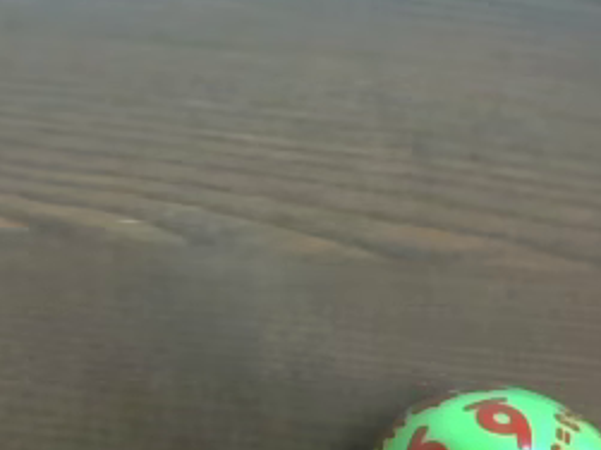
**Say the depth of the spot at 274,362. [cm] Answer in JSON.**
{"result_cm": 25.9}

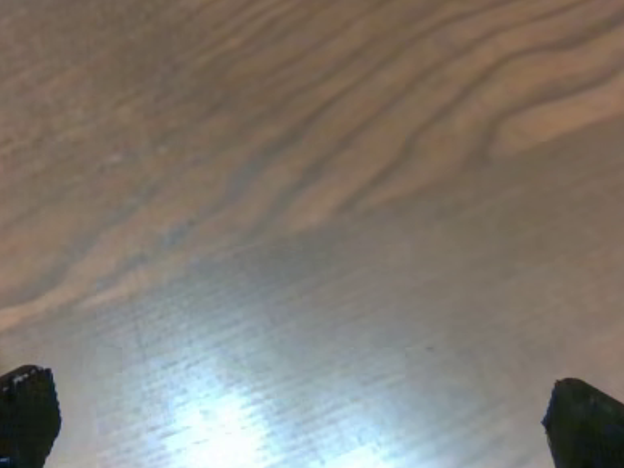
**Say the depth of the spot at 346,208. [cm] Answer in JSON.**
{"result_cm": 25.8}

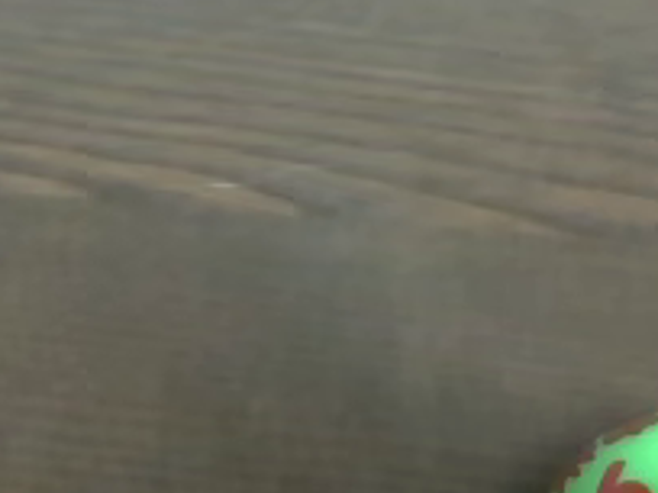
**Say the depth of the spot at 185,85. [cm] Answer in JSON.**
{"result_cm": 34.0}

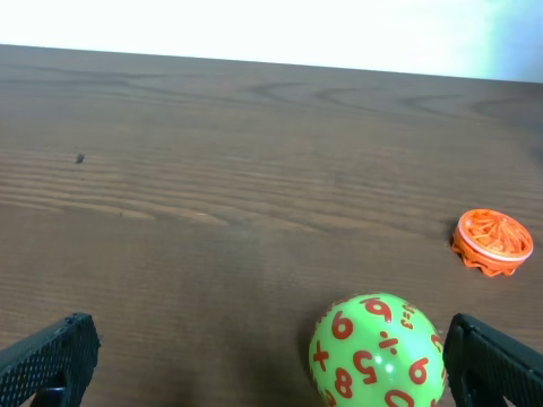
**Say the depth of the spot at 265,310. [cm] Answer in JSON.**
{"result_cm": 24.0}

